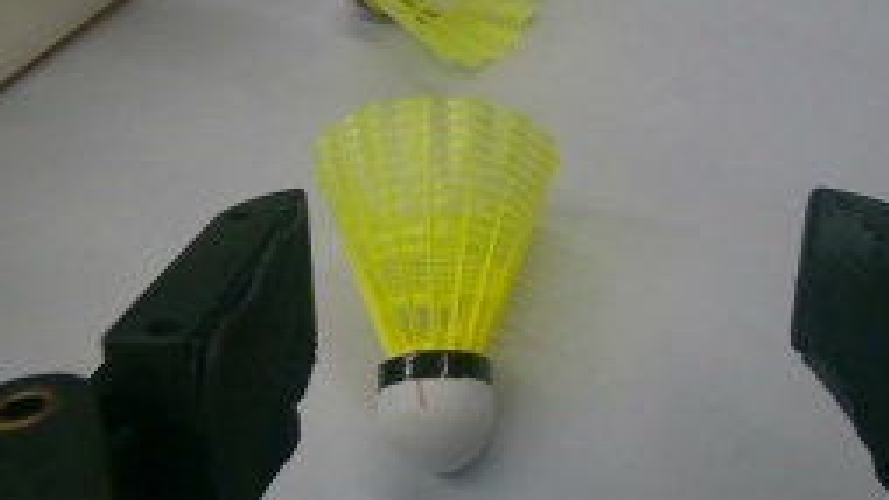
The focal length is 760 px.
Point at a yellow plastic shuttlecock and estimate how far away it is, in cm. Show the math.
Position in the image: (435, 166)
Edges: (378, 395), (450, 99)
Apparent span = √((450 − 378)² + (395 − 99)²) = 305 px
Real span ≈ 6.9 cm
Distance = focal length × real span ÷ apparent span = 760 × 6.9 ÷ 305 = 17.2 cm
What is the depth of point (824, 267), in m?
0.095
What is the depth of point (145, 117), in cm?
30.7
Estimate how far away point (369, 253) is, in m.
0.181
